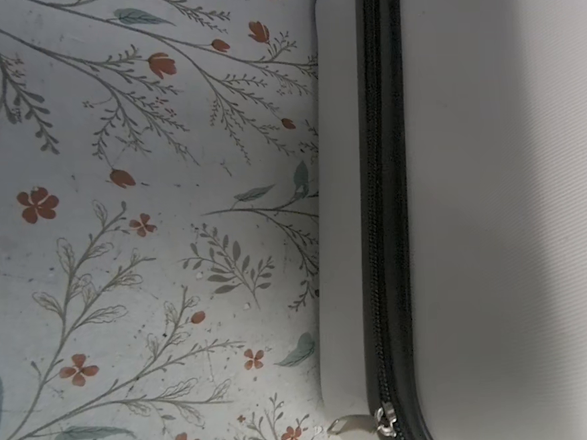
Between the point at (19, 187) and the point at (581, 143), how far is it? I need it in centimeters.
26.0
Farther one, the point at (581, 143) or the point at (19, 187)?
point at (19, 187)
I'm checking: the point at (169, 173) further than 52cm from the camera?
nope
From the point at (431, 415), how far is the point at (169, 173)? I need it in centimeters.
20.5
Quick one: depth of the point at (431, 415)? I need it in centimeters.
15.7
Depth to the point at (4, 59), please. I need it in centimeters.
28.5
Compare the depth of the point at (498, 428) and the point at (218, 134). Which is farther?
point at (218, 134)
